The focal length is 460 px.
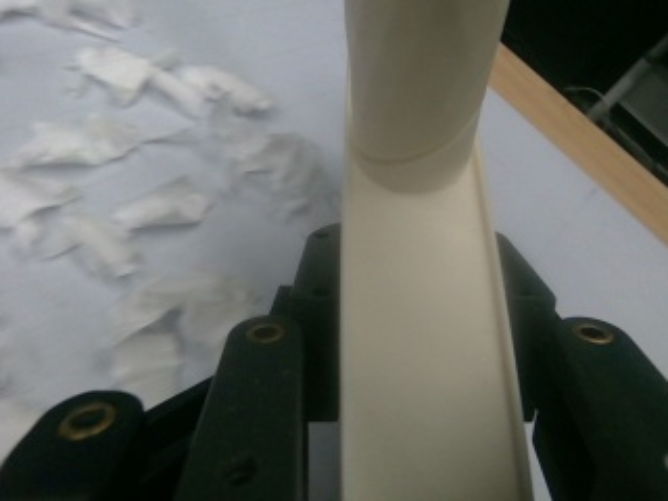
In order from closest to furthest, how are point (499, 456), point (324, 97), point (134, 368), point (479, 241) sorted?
point (499, 456) → point (479, 241) → point (134, 368) → point (324, 97)

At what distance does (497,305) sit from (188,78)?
0.163 meters

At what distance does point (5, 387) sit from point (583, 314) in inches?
7.84

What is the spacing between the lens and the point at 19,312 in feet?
0.410

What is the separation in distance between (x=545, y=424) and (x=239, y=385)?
0.047m

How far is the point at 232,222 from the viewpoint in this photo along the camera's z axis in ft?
0.522

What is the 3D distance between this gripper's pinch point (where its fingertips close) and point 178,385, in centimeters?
6.8

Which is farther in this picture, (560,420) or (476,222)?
(476,222)

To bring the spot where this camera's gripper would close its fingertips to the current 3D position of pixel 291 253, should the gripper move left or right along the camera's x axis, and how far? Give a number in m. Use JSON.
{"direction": "left", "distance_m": 0.032}

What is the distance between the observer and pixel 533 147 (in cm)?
24.2

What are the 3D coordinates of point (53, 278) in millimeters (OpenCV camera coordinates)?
(-78, 8, 132)

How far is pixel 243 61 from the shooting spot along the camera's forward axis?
20.6 cm

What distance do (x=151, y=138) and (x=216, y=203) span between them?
1.37 inches

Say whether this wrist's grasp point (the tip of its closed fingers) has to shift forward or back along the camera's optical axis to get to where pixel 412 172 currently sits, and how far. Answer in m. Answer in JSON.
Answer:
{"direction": "back", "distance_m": 0.019}

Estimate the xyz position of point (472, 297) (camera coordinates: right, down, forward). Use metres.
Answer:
(0.024, 0.008, 0.078)

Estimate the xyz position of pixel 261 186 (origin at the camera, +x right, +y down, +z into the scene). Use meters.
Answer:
(-0.026, -0.024, 0.171)

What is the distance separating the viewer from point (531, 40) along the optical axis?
1526mm

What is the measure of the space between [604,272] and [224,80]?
19.2 centimetres

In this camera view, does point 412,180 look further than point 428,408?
Yes

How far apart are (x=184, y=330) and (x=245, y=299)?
0.79 inches

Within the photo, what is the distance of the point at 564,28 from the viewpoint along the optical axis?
1410mm

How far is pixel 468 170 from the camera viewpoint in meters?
0.095

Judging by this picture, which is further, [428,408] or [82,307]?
[82,307]

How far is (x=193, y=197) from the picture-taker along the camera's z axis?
0.524 feet

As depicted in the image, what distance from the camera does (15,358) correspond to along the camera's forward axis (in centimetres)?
11.9

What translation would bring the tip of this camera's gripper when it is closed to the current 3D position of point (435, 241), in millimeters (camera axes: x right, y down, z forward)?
(2, -8, -26)

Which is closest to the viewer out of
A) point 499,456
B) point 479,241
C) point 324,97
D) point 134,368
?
point 499,456
